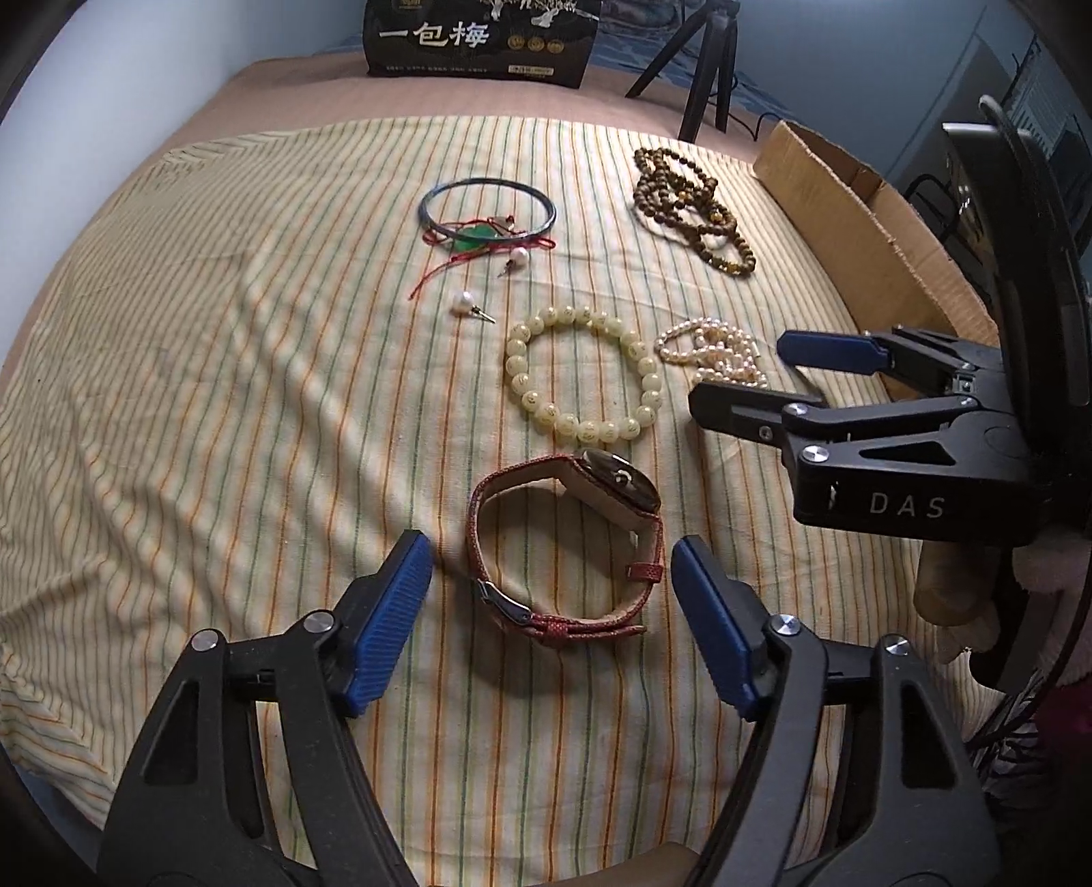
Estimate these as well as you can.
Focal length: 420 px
Does the wristwatch @ 600,478 measure less than 13 centimeters from side to side? (yes/no)
yes
Please tell me the depth of the cardboard box @ 893,272 as seen from the camera.
It's roughly 17.0 centimeters from the lens.
